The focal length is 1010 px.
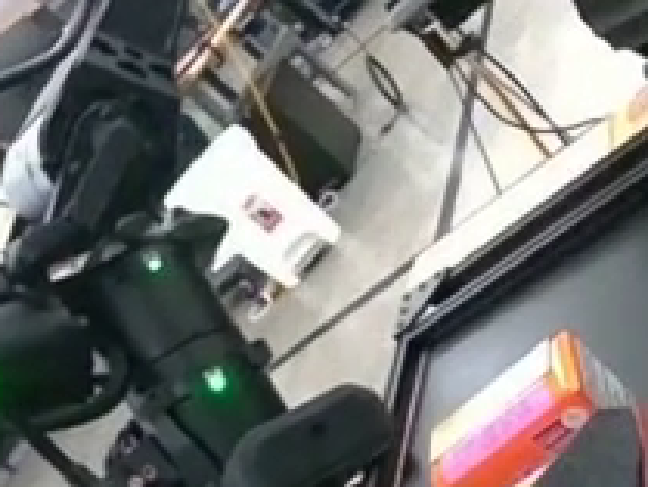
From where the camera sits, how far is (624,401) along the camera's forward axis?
380mm

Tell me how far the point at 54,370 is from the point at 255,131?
4487 millimetres

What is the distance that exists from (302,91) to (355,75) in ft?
1.99

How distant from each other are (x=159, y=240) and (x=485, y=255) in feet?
1.56

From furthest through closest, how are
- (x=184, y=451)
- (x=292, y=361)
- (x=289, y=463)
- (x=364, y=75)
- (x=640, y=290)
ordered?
(x=364, y=75)
(x=292, y=361)
(x=640, y=290)
(x=184, y=451)
(x=289, y=463)

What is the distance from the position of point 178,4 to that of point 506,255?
1.498 feet

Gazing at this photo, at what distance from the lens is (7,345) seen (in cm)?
43.1

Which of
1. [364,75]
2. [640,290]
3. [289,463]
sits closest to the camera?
[289,463]

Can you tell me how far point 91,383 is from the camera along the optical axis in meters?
0.45

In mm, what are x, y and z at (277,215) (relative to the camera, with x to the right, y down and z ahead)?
(-173, -116, 4429)

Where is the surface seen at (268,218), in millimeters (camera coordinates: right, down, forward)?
(-212, -102, 4428)

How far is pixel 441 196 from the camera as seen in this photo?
3.82 meters

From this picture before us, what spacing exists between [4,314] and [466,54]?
1017 millimetres

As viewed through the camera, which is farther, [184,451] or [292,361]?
[292,361]

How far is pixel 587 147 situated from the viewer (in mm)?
896

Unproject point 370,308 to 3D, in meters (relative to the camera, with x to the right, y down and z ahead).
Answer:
(0.180, 0.236, 3.679)

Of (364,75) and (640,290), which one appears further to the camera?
(364,75)

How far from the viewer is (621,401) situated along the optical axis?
37.7cm

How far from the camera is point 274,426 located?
14.78 inches

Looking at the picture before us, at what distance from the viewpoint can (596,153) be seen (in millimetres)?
866

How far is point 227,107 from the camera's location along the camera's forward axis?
496.9 centimetres

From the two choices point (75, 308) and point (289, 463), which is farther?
point (75, 308)

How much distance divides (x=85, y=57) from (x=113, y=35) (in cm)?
2.6
